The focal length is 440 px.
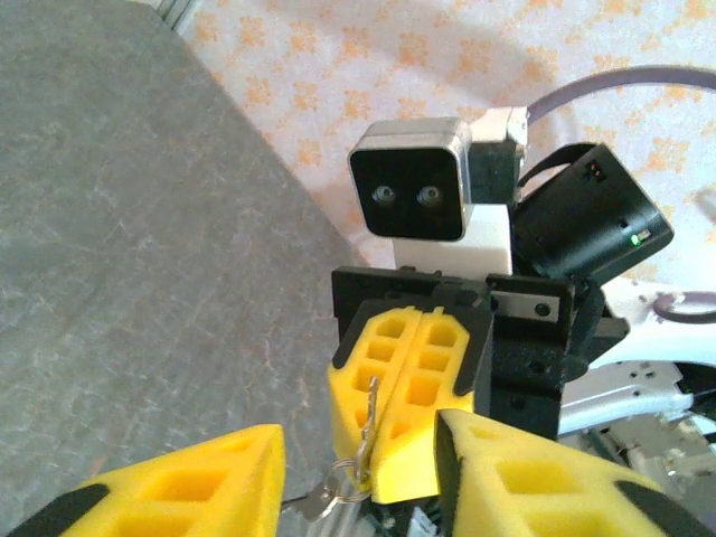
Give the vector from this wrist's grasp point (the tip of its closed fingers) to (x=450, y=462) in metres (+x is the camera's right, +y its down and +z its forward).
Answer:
(0.017, 0.001, -0.013)

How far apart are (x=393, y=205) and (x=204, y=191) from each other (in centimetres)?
47.8

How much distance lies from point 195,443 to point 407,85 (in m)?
0.591

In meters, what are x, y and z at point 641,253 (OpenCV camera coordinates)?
(0.147, -0.008, 0.221)

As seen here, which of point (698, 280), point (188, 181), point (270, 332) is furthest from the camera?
point (698, 280)

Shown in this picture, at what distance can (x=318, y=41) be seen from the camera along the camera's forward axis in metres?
0.723

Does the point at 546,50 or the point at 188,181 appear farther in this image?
the point at 546,50

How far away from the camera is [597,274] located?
0.236m

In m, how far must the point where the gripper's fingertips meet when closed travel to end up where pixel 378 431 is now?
0.039

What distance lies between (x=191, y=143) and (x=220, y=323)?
286 millimetres

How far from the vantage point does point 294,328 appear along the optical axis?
0.575 meters

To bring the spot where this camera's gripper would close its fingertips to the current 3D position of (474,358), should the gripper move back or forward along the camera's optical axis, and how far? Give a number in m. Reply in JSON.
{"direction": "forward", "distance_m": 0.048}

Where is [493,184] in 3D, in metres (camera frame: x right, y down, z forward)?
(0.052, -0.031, 0.161)

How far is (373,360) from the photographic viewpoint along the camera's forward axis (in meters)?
0.150

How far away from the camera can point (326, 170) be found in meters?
0.804

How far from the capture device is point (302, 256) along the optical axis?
2.204 feet

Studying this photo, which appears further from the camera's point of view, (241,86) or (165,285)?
(241,86)

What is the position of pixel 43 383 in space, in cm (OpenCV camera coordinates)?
(-23.9, 8.8, 33.7)

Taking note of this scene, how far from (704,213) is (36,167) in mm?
850

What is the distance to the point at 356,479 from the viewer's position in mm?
125

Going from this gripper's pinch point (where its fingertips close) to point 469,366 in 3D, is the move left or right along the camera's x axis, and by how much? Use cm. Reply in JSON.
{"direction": "right", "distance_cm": 3.6}

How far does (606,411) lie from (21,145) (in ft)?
2.098

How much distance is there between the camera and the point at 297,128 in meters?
0.792

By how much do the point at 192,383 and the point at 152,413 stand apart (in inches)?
1.97

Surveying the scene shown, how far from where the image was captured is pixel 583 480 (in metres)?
0.063

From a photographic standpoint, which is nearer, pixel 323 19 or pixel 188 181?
pixel 188 181

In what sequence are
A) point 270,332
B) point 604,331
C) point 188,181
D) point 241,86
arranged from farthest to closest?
point 241,86, point 188,181, point 270,332, point 604,331
